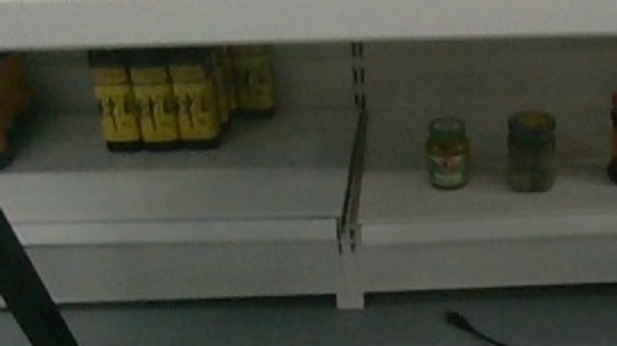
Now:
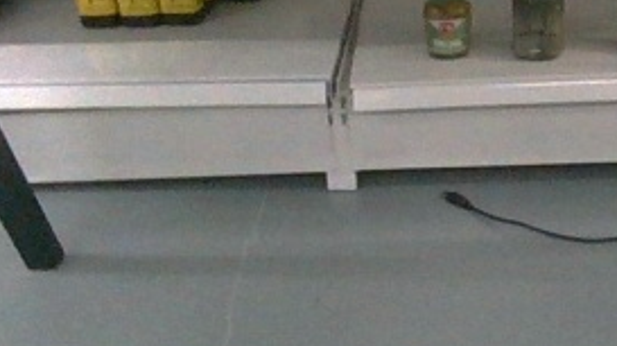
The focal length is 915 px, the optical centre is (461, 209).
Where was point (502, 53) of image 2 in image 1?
[499, 182]
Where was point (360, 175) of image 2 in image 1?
[367, 296]
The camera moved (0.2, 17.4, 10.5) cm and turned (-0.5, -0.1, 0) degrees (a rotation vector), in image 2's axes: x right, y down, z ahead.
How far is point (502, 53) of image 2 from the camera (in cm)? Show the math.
In image 1: (499, 182)
Lens distortion: small
Without the rotation = (499, 182) rotated by (0.5, 0.1, 0) degrees = (501, 174)
Shift in y = 174 - 53 = 121 px
Pixels from centre = 174 - 209 = -35 px
Depth = (focal length * move down - pixels from centre * move ahead) / shift = (915 * 17.4 - (-35) * 10.5) / 121 = (15921 - (-367.5)) / 121 = 16288.5 / 121 = 134.6 cm
